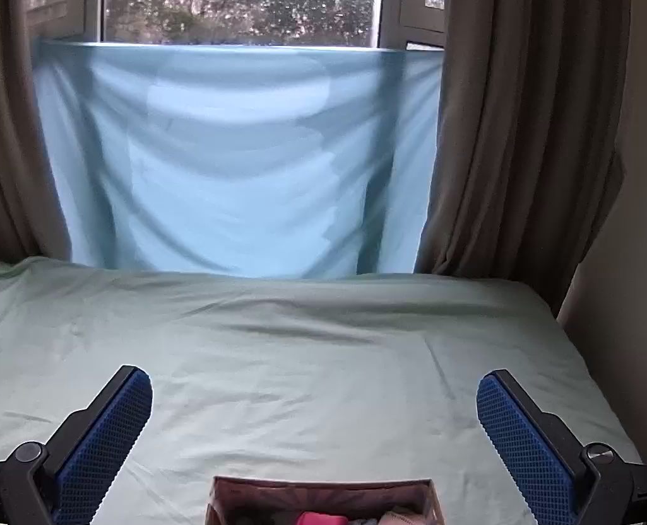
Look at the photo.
Give the depth of the surface at <453, 220> relative to the camera.
93.5 centimetres
The surface at <90, 388> is how far from the bed at <284, 367>?
40.5 centimetres
Distance to the surface at <5, 372> exceeds distance to the surface at <482, 488> by how much?
8.1 centimetres
Say how far the surface at <308, 130> is from the light blue sheet at <240, 158>.
19.8 centimetres
